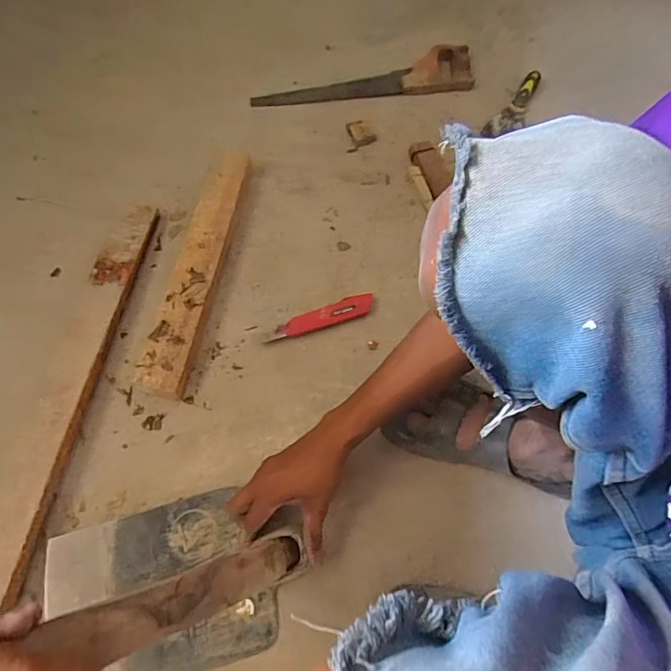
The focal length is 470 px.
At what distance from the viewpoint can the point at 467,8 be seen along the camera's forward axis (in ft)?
3.32

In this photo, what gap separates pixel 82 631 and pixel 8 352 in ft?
1.61

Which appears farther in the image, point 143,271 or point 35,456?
point 143,271

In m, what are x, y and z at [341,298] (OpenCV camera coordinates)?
(0.008, -0.057, 0.704)

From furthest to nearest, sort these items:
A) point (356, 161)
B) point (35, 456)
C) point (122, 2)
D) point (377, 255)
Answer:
point (122, 2) > point (356, 161) > point (377, 255) > point (35, 456)

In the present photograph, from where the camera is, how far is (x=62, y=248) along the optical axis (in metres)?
0.69

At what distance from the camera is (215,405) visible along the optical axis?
0.61 metres

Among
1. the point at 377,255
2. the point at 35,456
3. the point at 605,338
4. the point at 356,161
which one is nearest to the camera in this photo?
the point at 605,338

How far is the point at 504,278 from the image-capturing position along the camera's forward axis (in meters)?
0.20

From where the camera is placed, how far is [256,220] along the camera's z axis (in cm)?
73.6

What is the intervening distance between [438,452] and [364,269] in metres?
0.29

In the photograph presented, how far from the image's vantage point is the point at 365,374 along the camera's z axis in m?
0.65

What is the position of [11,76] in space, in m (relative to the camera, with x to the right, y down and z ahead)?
(-0.611, -0.489, 0.848)

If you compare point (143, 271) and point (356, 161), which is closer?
point (143, 271)

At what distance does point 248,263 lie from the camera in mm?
712

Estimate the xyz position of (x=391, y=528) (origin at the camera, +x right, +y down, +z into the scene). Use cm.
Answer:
(6.5, 22.6, 56.5)

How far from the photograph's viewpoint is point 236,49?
997 millimetres

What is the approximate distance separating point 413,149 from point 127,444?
63.9 centimetres

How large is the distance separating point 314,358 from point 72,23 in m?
0.88

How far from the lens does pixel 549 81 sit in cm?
91.7

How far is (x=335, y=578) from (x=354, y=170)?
2.021 feet

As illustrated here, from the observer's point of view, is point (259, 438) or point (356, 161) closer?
point (259, 438)

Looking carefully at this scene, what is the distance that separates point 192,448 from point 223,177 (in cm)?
41.6
